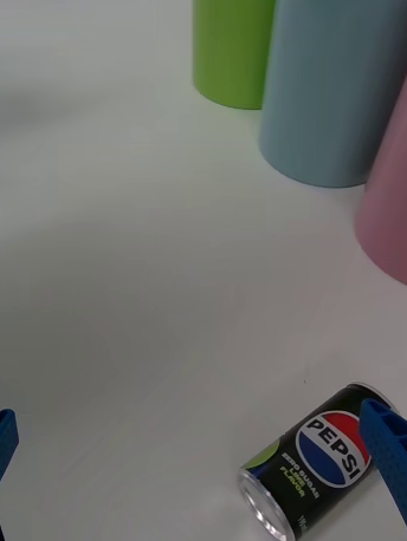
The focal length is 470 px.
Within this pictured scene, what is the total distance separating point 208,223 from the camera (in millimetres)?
466

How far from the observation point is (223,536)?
29.1 cm

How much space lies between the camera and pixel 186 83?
2.069 ft

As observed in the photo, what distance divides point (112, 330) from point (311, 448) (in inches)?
7.27

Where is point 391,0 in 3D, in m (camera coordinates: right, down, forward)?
(0.141, -0.203, 0.359)

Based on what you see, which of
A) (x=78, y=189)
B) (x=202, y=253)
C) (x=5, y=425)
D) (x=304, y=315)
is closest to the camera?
(x=5, y=425)

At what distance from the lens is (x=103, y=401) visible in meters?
0.345

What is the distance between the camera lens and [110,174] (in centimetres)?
50.8

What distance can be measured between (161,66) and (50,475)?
21.70 inches

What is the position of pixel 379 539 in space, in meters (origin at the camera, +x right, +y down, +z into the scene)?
(0.113, 0.174, 0.295)

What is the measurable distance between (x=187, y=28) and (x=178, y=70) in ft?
0.420

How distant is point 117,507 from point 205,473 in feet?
0.205

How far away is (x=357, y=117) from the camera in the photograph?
0.438 m

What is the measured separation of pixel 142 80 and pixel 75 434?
48.2 centimetres

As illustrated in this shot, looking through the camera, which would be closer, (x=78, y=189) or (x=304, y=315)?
(x=304, y=315)

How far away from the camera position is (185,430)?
334 millimetres

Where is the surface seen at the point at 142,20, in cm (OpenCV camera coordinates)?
(-9.7, -39.7, 74.4)

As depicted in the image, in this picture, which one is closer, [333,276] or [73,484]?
[73,484]

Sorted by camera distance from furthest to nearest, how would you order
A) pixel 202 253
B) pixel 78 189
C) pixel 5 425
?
pixel 78 189 → pixel 202 253 → pixel 5 425

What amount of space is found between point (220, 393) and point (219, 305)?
82 millimetres

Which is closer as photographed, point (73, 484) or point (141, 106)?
point (73, 484)

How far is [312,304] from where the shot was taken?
410 millimetres

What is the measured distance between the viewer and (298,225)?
1.543ft
